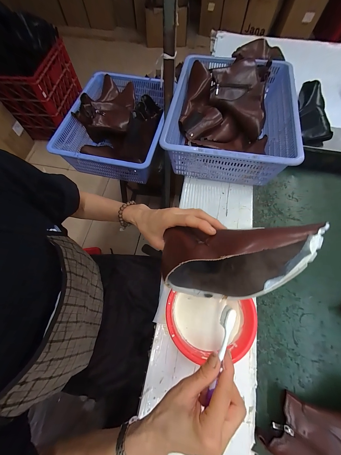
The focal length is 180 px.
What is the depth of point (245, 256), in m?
0.21
